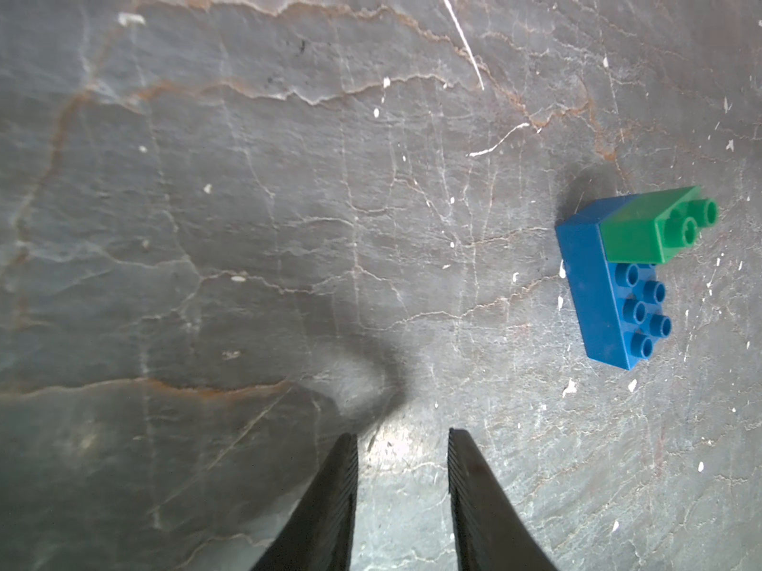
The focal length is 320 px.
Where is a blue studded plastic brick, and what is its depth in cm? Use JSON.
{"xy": [619, 292], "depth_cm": 13.1}
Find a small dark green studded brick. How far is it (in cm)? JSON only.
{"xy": [657, 224], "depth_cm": 10.6}
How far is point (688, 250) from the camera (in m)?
0.192
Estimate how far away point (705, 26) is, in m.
0.188
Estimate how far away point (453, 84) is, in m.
0.111
